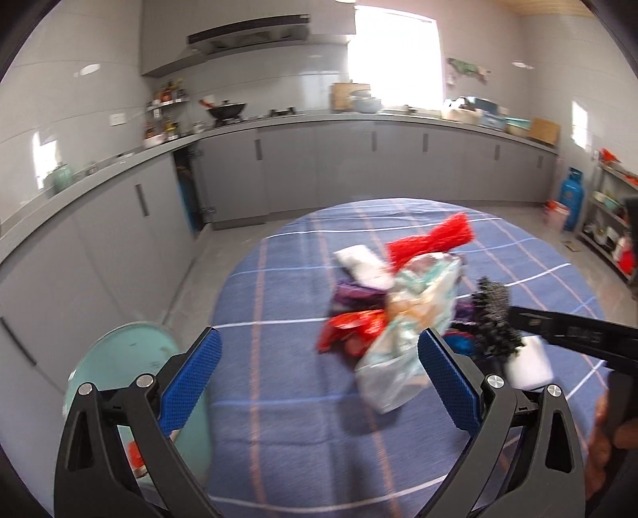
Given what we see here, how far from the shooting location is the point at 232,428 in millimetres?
147

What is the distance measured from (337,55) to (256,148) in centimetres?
119.0

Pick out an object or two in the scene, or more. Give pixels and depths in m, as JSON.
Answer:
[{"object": "wok", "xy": [225, 110], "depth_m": 1.460}, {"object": "counter", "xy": [359, 159], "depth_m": 1.642}, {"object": "teal bowl", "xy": [119, 359], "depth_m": 0.257}]

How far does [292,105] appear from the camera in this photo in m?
1.819

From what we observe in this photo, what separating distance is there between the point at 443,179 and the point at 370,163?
2.212 ft

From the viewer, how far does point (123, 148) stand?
118.6 cm

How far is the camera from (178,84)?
1461 mm

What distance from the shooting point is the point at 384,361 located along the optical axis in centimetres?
15.0

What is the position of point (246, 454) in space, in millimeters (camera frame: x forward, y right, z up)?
(130, -52, -138)

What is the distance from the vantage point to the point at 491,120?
1672mm

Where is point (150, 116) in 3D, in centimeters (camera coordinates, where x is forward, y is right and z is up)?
(142.3, -141.8, 122.0)

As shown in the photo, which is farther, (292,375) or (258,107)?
(258,107)

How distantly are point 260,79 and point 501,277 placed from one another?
2223 mm

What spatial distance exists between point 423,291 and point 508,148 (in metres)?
2.489

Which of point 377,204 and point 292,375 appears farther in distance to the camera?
point 377,204

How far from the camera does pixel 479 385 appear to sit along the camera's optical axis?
6.0 centimetres

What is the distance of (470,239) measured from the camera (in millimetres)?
254

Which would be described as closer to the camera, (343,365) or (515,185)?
(343,365)
